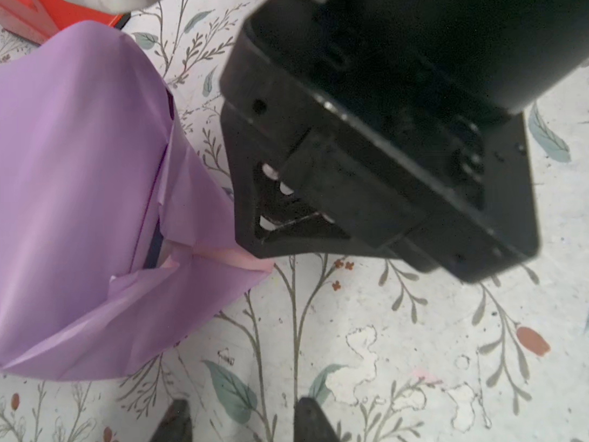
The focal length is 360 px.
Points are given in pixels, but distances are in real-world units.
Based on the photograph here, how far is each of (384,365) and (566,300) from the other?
0.069 m

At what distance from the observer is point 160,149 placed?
14.4 cm

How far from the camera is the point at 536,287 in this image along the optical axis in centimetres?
14.9

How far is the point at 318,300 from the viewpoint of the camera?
0.538 feet

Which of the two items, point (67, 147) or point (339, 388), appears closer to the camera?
point (67, 147)

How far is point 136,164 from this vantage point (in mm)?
136

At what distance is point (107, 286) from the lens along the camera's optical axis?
124 mm

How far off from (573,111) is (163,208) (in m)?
0.179

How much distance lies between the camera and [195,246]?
15.3 centimetres

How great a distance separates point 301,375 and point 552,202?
12.1 centimetres

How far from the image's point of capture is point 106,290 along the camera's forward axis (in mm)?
124

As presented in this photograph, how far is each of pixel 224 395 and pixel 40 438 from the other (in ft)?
0.327

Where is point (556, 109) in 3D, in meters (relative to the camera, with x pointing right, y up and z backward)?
(0.114, 0.046, -0.174)

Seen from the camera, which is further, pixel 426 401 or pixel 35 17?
pixel 35 17

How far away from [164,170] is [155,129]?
1.8 cm

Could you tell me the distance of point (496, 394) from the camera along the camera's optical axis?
0.138m

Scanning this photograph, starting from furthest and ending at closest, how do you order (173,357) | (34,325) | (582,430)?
1. (173,357)
2. (582,430)
3. (34,325)

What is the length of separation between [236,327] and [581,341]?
130mm

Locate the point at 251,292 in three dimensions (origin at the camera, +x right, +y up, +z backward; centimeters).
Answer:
(-2.2, -3.2, -17.2)

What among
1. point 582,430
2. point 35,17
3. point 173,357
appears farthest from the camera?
point 35,17

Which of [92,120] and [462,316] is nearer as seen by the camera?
[92,120]

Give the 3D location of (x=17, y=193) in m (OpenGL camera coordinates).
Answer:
(-0.094, 0.009, -0.114)

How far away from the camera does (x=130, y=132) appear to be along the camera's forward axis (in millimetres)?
134
